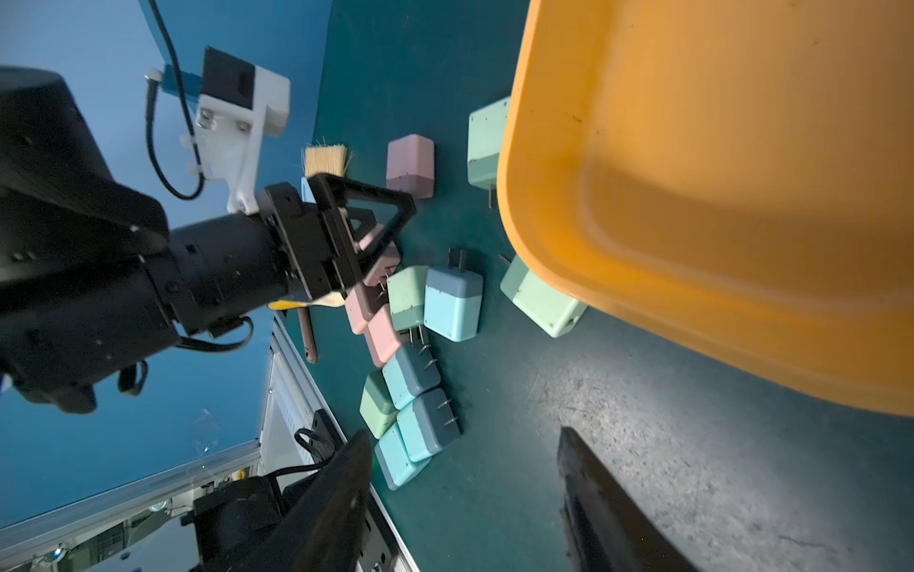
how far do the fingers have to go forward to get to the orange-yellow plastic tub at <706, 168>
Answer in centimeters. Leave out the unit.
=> 9.3
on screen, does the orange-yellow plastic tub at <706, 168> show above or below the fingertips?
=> above
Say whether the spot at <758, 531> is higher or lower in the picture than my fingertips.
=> lower
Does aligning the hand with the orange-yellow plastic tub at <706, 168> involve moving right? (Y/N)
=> Y
